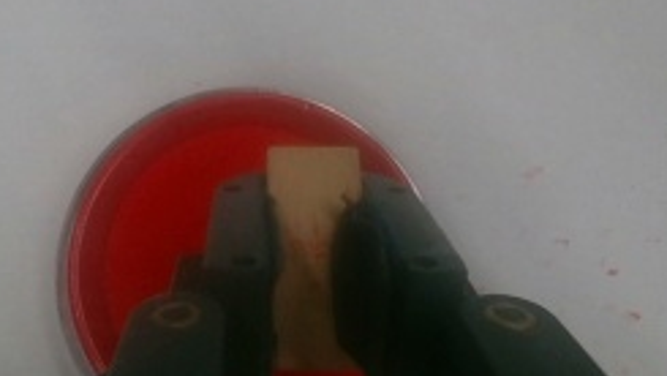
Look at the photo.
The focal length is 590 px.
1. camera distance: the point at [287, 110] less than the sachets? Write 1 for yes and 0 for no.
I'd need a view that shows the sachets, and this one doesn't.
2. How far does the camera sit from the point at [638, 194] (cm)? Tell me briefly.
The point at [638, 194] sits about 16.4 cm away.
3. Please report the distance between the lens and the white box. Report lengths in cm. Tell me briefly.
I can't find the white box in this picture.
4. In this photo, does the tan wooden stamp block lie less than 7 cm from the point the shot was taken from? Write 1 for yes and 0 for no.
0
5. Could you tell me how far apart the point at [537, 344] and the point at [477, 36] really are (cm)? Tell me briefly.
Best guess: 11.4 cm.
